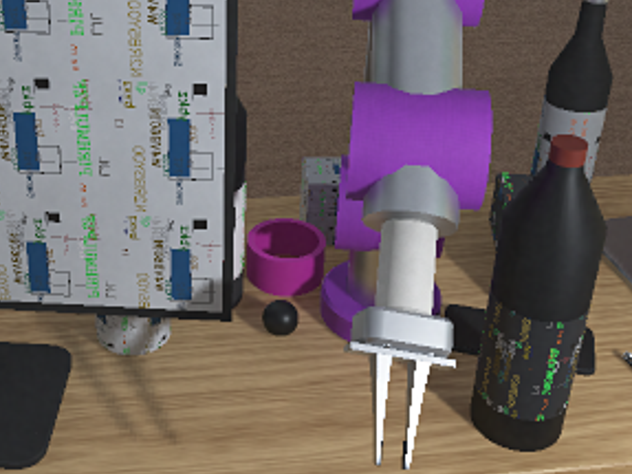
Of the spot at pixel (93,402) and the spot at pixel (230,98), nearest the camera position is the spot at pixel (230,98).
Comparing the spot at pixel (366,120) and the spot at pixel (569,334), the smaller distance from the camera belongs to the spot at pixel (366,120).
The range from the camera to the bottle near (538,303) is 92.8 centimetres.
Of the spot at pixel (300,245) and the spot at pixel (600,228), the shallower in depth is the spot at pixel (600,228).
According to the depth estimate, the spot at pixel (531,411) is 99.5 centimetres from the camera.
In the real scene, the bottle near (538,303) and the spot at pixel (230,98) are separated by 32.7 centimetres, point to point.
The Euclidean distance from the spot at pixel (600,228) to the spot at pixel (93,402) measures 51.2 centimetres.
